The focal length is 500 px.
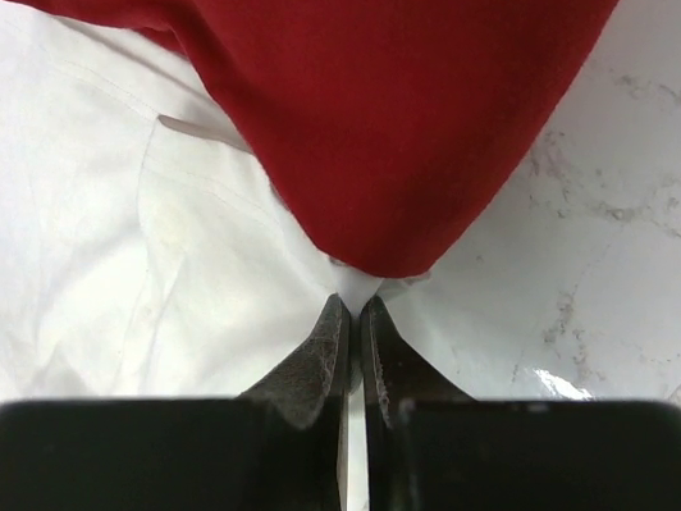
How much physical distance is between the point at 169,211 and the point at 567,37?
0.160 meters

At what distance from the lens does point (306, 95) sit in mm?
131

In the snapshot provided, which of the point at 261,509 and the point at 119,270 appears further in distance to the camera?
the point at 119,270

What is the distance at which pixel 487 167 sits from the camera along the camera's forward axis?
11.8cm

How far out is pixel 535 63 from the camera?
0.340 ft

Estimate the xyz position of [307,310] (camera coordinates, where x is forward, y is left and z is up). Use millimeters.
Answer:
(181, 11, -20)

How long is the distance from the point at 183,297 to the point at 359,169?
0.120 metres

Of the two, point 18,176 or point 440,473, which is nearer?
point 440,473

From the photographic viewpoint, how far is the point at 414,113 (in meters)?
0.117

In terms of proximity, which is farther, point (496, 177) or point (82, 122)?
point (82, 122)

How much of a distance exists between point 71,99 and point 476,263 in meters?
0.199

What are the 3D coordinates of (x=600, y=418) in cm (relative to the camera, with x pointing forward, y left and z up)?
(3.3, -1.7, -1.1)

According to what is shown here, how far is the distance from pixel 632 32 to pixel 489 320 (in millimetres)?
84

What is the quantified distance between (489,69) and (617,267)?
6.2 cm

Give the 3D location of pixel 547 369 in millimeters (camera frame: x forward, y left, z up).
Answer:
(143, -60, -33)

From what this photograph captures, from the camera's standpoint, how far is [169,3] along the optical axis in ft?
0.499

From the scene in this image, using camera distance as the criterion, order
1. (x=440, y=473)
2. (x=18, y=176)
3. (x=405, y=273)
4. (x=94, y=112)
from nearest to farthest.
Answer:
1. (x=440, y=473)
2. (x=405, y=273)
3. (x=94, y=112)
4. (x=18, y=176)

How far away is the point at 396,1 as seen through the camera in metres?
0.109

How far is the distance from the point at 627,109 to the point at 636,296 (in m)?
0.047

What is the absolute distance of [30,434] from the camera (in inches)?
1.34

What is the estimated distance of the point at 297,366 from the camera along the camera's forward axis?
0.305ft

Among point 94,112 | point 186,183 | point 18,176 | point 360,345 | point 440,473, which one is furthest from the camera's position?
point 18,176

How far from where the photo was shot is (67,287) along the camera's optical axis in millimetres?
271
